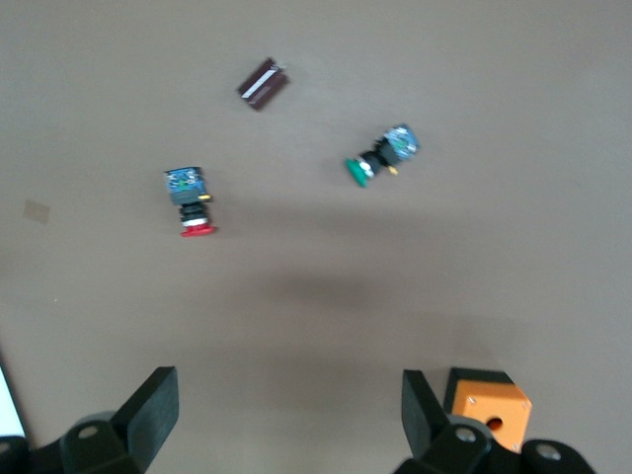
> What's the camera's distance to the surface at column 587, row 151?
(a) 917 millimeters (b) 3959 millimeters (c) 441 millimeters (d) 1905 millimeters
(c) 441 millimeters
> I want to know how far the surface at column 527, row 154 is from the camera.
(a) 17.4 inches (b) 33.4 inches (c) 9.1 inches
(a) 17.4 inches
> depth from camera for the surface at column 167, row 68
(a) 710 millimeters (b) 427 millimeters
(b) 427 millimeters
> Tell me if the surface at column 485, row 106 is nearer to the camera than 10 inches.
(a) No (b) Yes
(a) No
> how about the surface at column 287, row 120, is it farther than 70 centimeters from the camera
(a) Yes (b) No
(b) No
